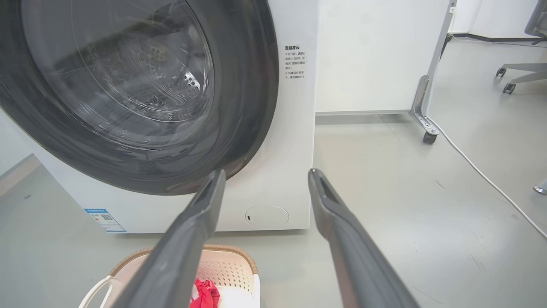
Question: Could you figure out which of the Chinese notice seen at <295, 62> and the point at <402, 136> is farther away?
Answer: The point at <402, 136> is deeper.

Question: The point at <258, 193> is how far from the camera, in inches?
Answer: About 19.8 inches.

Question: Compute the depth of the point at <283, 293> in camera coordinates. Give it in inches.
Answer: About 19.7 inches from the camera.

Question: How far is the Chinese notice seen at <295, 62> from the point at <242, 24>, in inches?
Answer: 3.7 inches

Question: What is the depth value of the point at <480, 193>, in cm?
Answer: It's about 67.9 centimetres away.

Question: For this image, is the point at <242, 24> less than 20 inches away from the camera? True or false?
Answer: true

